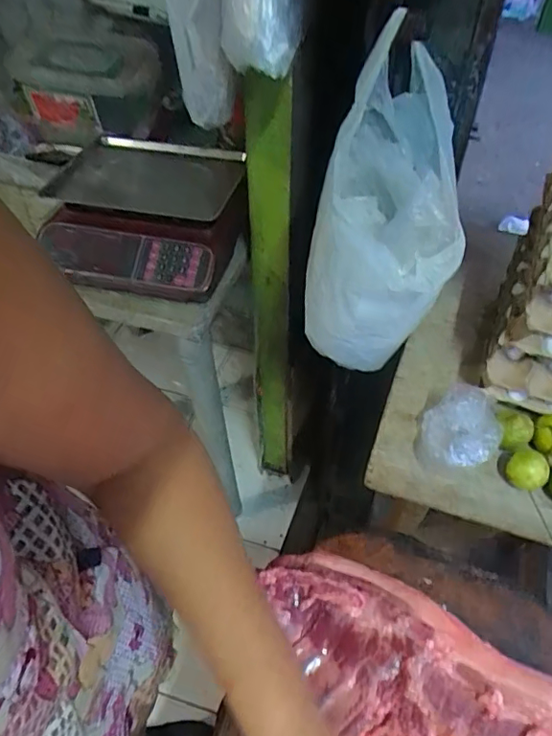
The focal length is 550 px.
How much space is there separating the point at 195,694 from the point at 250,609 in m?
0.967

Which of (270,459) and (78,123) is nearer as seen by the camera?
(78,123)

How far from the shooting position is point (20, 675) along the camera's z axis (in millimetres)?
275

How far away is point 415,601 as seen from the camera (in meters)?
0.502

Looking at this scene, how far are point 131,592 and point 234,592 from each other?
0.687ft

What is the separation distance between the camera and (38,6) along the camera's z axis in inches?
49.99

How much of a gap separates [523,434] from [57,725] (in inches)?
20.42

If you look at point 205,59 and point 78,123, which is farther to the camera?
point 78,123

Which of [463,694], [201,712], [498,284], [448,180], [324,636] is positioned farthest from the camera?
[201,712]

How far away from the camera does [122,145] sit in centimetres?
114.8

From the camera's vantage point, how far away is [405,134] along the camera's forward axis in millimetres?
652

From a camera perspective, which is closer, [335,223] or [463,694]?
[463,694]

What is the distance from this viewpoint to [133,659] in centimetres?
49.6

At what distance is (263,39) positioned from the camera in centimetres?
63.7

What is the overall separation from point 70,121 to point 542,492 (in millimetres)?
1154

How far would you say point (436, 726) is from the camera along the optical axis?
1.397 feet

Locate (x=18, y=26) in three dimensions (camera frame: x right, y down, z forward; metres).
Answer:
(-0.549, -0.730, 1.288)

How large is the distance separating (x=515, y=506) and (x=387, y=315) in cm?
25.7

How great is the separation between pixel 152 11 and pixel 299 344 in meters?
0.718

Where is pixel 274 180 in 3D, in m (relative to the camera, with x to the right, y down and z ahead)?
(0.000, -0.299, 0.911)

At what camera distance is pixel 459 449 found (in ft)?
1.847

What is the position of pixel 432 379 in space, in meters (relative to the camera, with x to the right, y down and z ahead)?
(0.204, 0.015, 0.697)

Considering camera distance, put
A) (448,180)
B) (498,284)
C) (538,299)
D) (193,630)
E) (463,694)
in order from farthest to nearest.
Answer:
1. (498,284)
2. (448,180)
3. (538,299)
4. (463,694)
5. (193,630)
